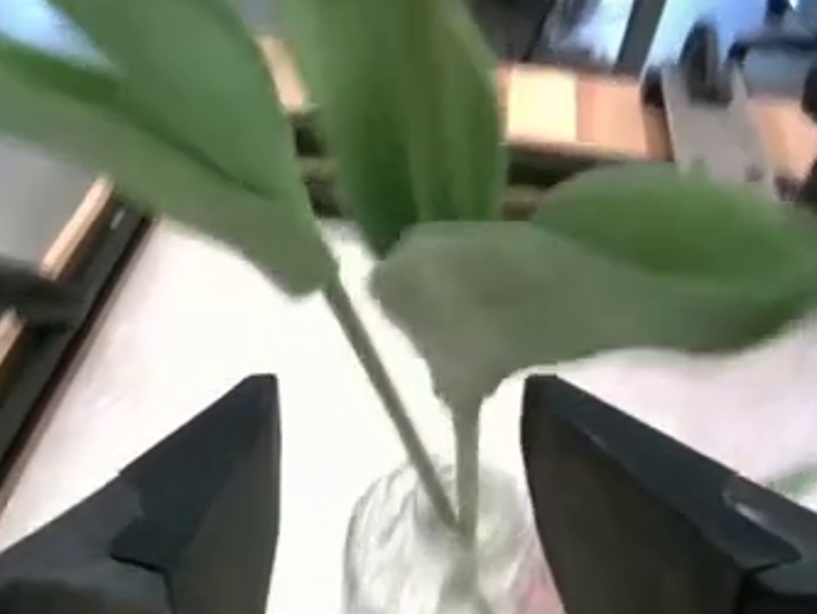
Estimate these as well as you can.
1. Scanning the image left to right, which of the green stem seen at (803, 480) or the long leaf seen at (52, 101) would the arm reach last?
the green stem
2. Which direction would be a mistaken instruction for sliding from the long leaf seen at (52, 101) over to the green stem seen at (803, 480) in this image, left or right?
left
3. Someone says the green stem seen at (803, 480) is farther from the camera than the long leaf seen at (52, 101). Are they right?
yes
4. Suppose someone stood far beyond both objects, looking straight back toward the camera. Which would be nearer to them, the long leaf seen at (52, 101) or the green stem seen at (803, 480)?
the green stem
